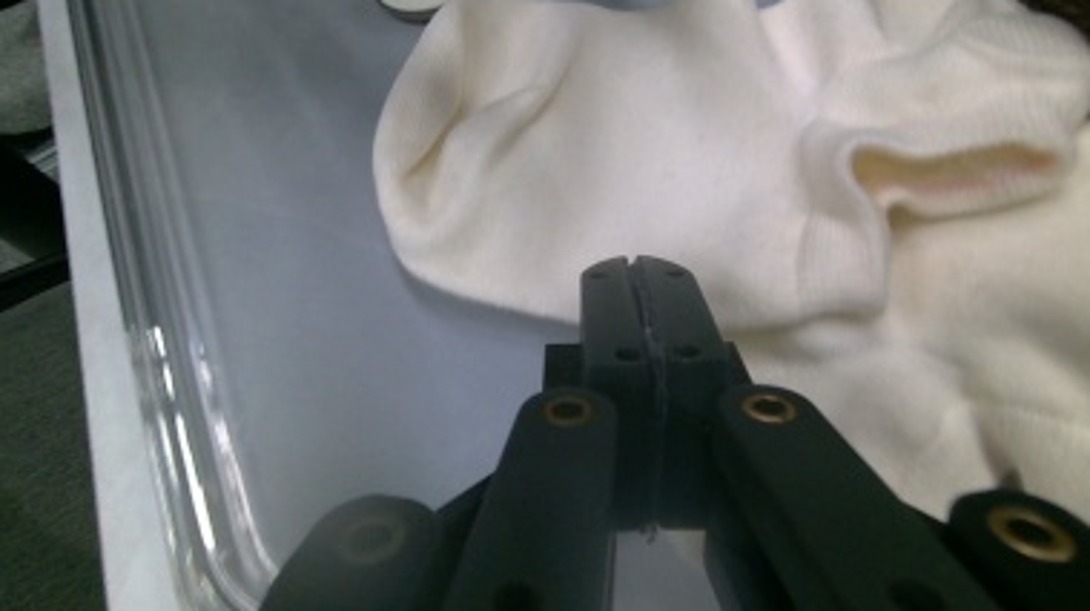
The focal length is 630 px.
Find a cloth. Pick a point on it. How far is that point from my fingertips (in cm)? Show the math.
Where the fingertips would meet: pixel (627, 307), depth ≈ 11.2 cm
Cloth: pixel (704, 133), depth ≈ 10.7 cm
Ahead = object depth − fingertip depth = 10.7 − 11.2 = -0.5 cm
Right of the fingertips ≈ 1.3 cm
Down from the fingertips ≈ -3.0 cm
Straight-line distance = √(ahead² + right² + down²) = √((-0.5)² + 1.3² + (-3.0)²) = 3.3 cm
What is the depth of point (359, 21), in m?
0.176
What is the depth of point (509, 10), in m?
0.135
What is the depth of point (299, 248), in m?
0.147
